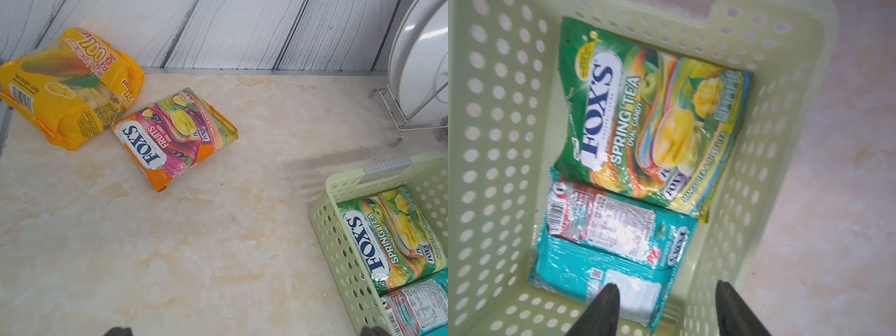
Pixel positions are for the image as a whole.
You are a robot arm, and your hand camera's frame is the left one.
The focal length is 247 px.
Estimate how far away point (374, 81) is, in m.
0.54
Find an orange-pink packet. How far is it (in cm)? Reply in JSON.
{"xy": [175, 135], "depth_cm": 38.0}
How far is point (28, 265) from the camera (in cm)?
29.8
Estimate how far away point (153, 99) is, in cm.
43.0
